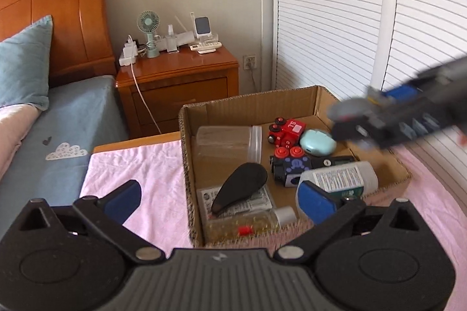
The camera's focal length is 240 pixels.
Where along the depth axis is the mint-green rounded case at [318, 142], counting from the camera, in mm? About 336 mm
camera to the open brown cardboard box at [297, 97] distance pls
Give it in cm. About 41.5 cm
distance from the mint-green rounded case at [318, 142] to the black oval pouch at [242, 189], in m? About 0.143 m
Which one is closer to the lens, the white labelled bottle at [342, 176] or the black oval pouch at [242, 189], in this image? The white labelled bottle
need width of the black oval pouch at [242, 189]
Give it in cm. About 3.5 cm
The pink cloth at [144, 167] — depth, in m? About 0.373 m
